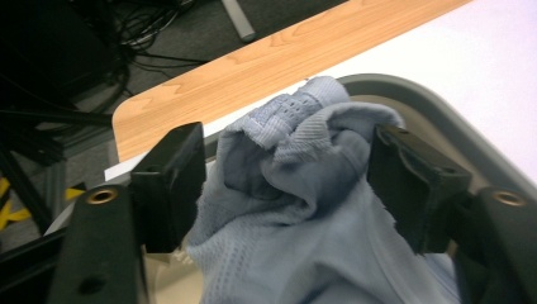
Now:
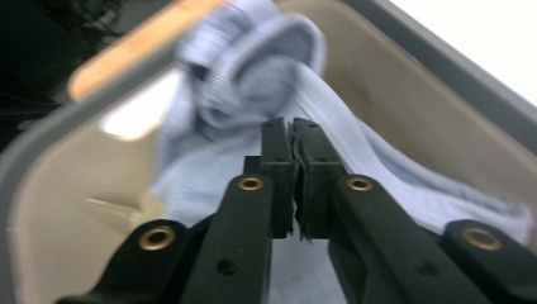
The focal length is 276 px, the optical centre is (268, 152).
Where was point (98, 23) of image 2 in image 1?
[135, 43]
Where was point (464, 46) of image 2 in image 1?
[512, 152]
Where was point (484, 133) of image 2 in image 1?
out of view
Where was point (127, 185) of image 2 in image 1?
hidden
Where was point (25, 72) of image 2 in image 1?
[57, 78]
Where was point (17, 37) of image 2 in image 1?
[59, 45]
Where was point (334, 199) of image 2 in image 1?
on the gripper
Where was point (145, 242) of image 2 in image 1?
on the gripper
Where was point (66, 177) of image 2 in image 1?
hidden
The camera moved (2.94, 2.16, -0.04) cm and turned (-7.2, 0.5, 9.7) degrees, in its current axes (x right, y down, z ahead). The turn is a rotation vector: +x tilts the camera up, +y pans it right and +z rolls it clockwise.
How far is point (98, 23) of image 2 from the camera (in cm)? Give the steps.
Match in image 1: (135, 43)
Lens distortion: small
Corrected for the turn = (135, 43) rotated by (7.2, -0.5, -9.7) degrees = (104, 27)
Parallax in x = 104 - 98 = 6 px, too small to triangulate
Estimated depth ≈ 137.0 cm
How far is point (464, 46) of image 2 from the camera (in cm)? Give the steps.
Match in image 1: (512, 152)
Lens distortion: small
Corrected for the turn = (512, 152) rotated by (7.2, -0.5, -9.7) degrees = (505, 76)
Parallax in x = 505 - 464 = 41 px
Pixels from centre = 505 - 268 = 237 px
Depth = (focal length · move right - pixels from centre · move ahead) / parallax = (276 · 2.94 - 237 · (-0.04)) / 41 = (811.44 - (-9.48)) / 41 = 820.92 / 41 = 20.0 cm
